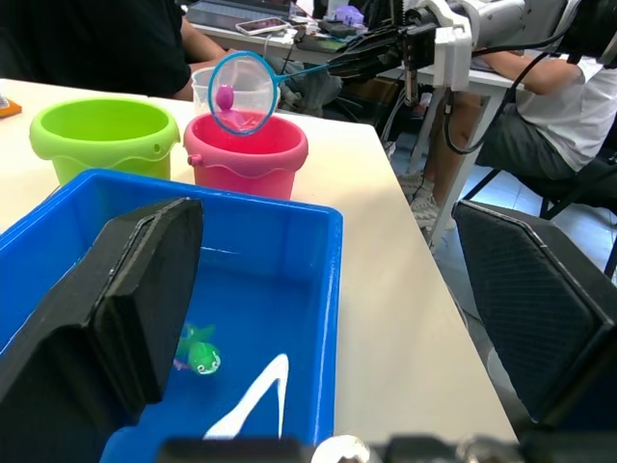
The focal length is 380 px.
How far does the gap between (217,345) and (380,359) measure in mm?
119

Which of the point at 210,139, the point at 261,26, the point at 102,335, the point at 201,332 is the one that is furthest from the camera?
the point at 261,26

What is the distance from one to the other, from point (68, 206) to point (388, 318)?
25.4cm

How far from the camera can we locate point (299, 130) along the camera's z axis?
1.159ft

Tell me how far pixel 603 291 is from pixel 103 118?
41.1 cm

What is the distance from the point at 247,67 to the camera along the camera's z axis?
1.169 feet

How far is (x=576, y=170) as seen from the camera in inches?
47.73

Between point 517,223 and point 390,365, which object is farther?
point 390,365

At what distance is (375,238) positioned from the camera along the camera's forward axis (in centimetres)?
40.6

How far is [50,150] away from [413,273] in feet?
1.075

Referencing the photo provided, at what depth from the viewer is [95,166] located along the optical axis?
11.56 inches

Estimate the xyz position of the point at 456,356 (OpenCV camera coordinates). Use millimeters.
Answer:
(117, 99, 294)

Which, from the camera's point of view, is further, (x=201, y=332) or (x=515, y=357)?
(x=201, y=332)

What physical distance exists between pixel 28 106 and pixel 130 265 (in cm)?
66.7

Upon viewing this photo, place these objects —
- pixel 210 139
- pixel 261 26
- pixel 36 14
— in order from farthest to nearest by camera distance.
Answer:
pixel 261 26 > pixel 36 14 > pixel 210 139

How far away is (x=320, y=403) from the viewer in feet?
0.529

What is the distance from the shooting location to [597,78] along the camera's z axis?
1073 millimetres

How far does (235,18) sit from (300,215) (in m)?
1.118

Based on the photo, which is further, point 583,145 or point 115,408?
point 583,145

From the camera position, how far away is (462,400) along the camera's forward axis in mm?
262

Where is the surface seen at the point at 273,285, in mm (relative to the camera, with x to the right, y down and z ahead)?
(-27, 45, 305)

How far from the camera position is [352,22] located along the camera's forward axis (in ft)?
4.172

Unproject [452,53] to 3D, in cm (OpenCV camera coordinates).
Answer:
(12.3, -14.9, 31.7)
